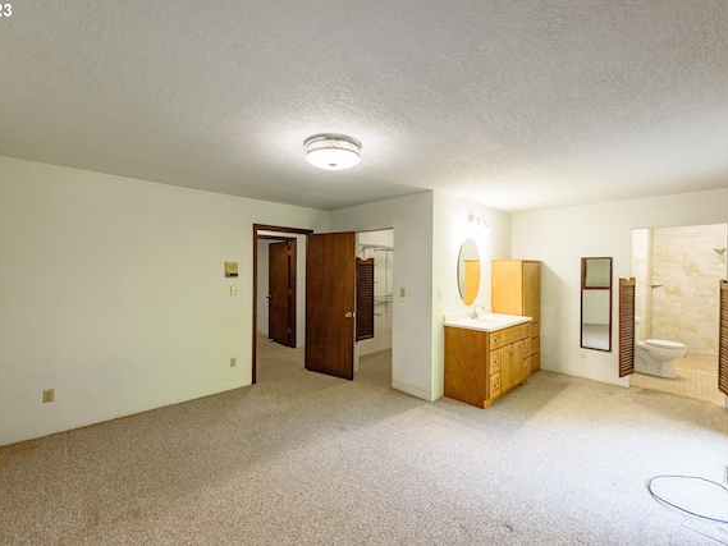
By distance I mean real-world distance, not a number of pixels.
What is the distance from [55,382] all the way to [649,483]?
4.64 meters

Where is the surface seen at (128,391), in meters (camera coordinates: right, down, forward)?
(-2.28, 1.15, 3.43)

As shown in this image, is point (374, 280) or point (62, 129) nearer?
point (62, 129)

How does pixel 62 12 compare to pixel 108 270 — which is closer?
pixel 62 12

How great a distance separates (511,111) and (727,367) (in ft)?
12.3

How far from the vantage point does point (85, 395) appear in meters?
3.18

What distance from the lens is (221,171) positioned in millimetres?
3206

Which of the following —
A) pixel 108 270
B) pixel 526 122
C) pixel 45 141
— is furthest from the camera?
pixel 108 270

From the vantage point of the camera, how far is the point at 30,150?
2664mm

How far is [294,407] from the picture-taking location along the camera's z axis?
12.0ft

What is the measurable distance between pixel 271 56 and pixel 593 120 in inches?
71.9

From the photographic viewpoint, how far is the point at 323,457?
2703 mm

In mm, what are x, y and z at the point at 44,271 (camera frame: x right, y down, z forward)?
(-2709, -11, 2996)

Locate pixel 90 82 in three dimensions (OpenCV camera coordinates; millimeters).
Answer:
(-1303, -907, 1684)

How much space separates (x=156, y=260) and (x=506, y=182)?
363cm

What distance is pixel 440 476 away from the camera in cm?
247

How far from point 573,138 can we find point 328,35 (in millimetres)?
1839

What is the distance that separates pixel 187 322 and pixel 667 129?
14.4 ft

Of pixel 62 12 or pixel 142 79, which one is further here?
pixel 142 79

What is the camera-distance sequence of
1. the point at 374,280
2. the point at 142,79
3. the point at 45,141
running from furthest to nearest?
the point at 374,280
the point at 45,141
the point at 142,79

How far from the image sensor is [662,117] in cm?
201

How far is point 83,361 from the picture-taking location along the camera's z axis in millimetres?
3180

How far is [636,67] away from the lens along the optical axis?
60.0 inches
